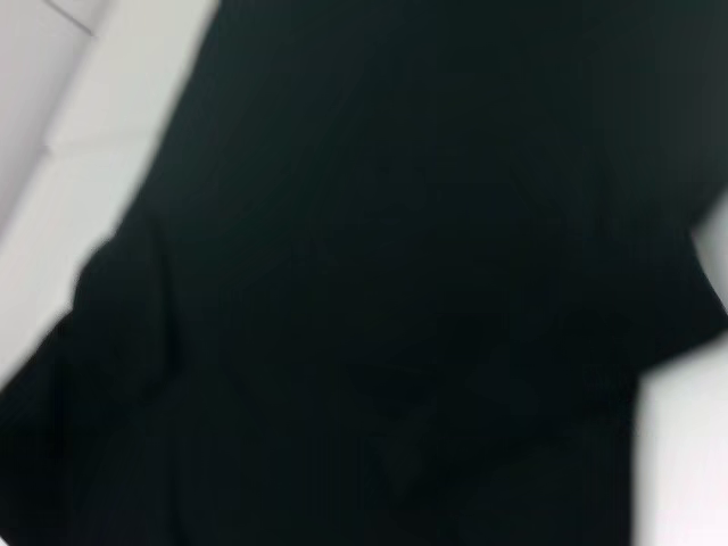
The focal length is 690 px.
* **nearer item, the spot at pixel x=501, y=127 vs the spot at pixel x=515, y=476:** spot at pixel x=515, y=476
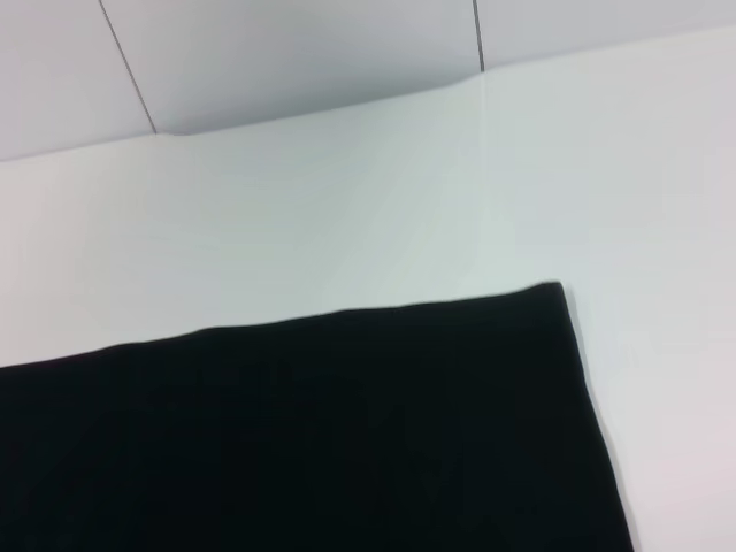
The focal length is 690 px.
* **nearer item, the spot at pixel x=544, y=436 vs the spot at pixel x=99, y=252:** spot at pixel x=544, y=436
